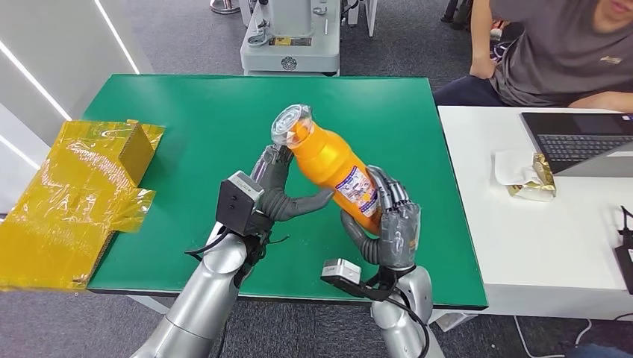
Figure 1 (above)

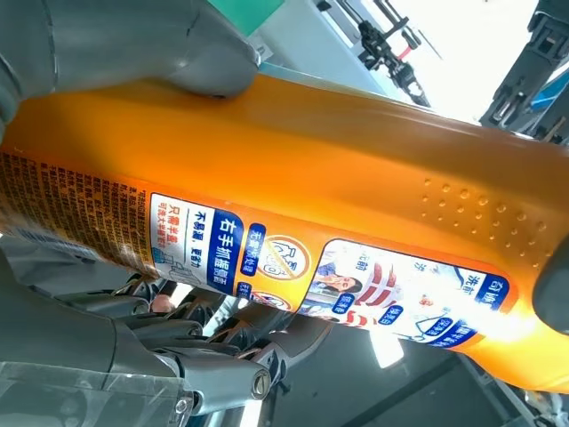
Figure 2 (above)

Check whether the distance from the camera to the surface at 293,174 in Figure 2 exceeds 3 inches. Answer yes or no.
Yes.

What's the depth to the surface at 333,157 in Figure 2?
4.8 inches.

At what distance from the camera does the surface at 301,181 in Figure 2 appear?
4.7 inches.

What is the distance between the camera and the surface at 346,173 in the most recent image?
4.8 inches.

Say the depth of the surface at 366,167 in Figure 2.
4.8 inches.

